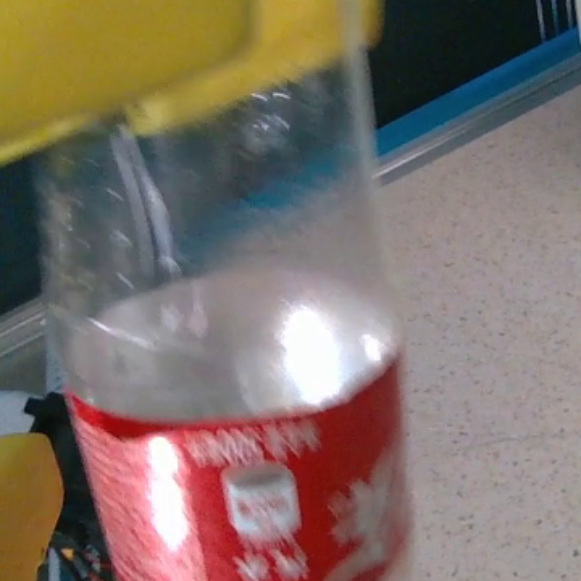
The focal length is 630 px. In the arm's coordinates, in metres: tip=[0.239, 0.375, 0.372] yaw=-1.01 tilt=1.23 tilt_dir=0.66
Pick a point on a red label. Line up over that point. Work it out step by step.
Red label: at (273, 514)
Where the gripper would land: (411, 525)
Offset right in the image ≈ -0.017 m
Offset up in the image ≈ -0.003 m
Image right, in the arm's axes = (cos(yaw), sin(yaw)) = (cos(-1.01), sin(-1.01)) = (0.532, -0.847)
Image up, in the arm's axes = (-sin(yaw), cos(yaw)) = (0.847, 0.532)
Move = offset right · image right + offset up · image up = -0.017 · (0.532, -0.847) + (-0.003) · (0.847, 0.532) = (-0.012, 0.013) m
Goal = tip + move = (0.239, 0.375) + (-0.012, 0.013) = (0.227, 0.388) m
Distance to move = √((-0.012)² + 0.013²) = 0.018 m
Already lined up (within 0.02 m)? 0.018 < 0.02, so yes
